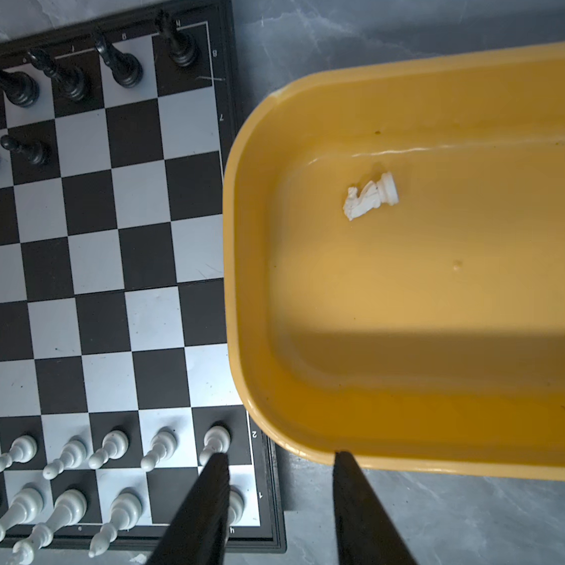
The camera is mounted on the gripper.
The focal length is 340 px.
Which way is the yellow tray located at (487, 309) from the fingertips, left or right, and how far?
Right by 123 millimeters
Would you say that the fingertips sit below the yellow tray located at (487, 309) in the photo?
Yes
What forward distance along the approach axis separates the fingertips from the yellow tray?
106 millimeters
